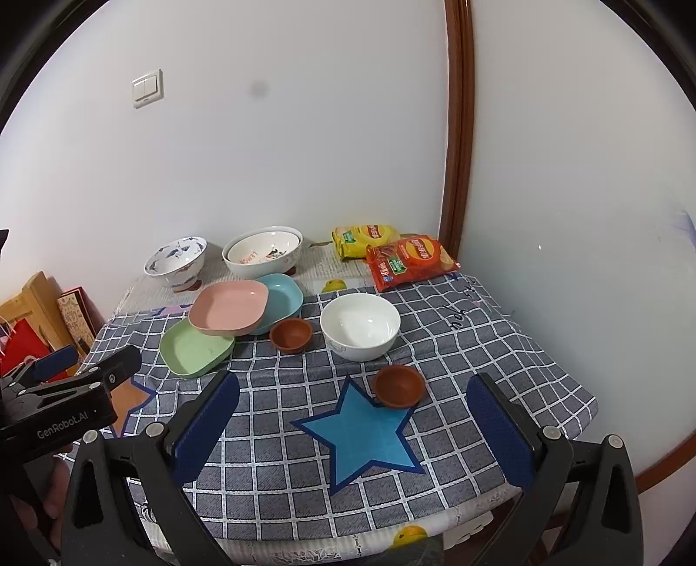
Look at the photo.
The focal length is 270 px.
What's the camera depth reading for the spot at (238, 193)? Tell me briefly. 61.7 centimetres from the camera.
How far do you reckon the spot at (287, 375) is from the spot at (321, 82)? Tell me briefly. They're about 65.0 centimetres apart.
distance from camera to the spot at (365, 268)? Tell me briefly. 63.2 centimetres or so.
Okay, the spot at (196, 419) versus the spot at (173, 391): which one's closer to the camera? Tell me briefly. Closer: the spot at (196, 419)
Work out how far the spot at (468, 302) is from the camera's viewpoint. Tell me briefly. Maybe 50.3 centimetres.
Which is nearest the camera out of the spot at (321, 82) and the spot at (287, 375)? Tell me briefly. The spot at (287, 375) is closer to the camera.
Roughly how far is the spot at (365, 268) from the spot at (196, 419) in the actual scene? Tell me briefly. It's about 57.5 centimetres.
